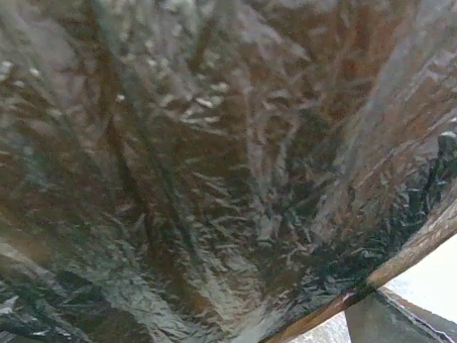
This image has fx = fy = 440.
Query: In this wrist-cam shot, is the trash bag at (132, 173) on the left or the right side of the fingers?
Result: left
